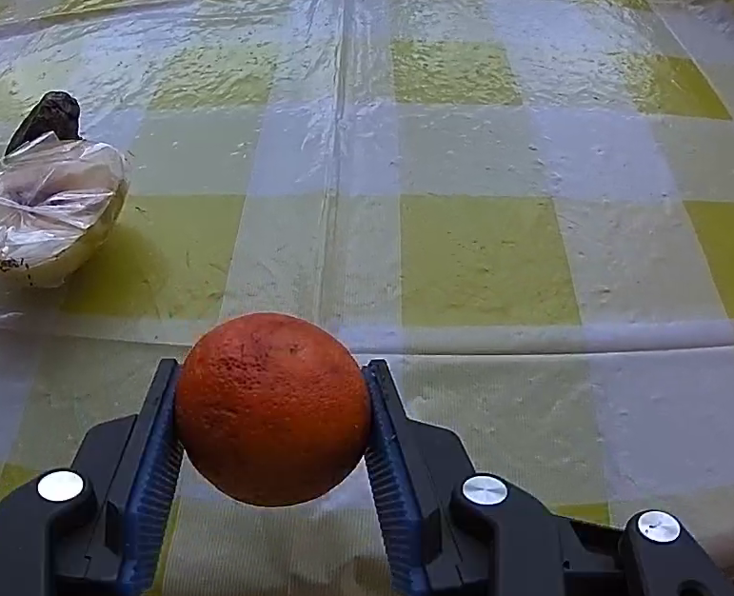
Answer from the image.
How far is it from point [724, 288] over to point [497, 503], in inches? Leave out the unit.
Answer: 6.0
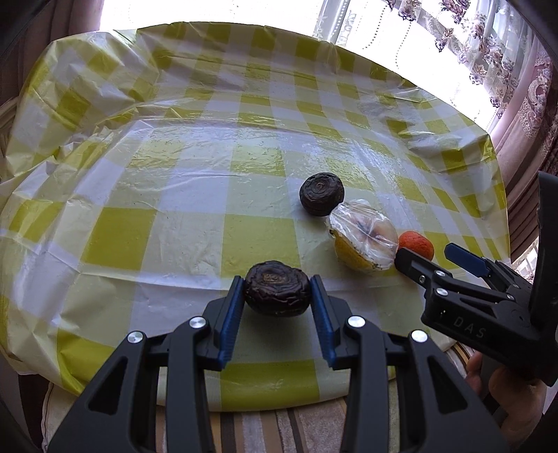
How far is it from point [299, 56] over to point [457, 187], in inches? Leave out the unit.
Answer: 19.3
